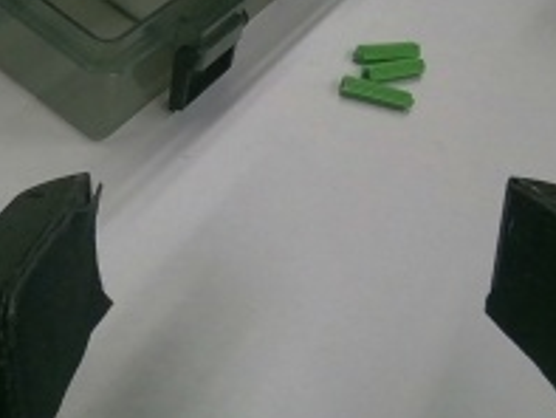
Between pixel x=21, y=66 and pixel x=543, y=26, the lens is nearest to pixel x=21, y=66.
Between pixel x=221, y=230 and pixel x=489, y=235, the nearer to the camera turns out to be pixel x=221, y=230.
Pixel x=365, y=345 sits 16.5 centimetres from the camera.
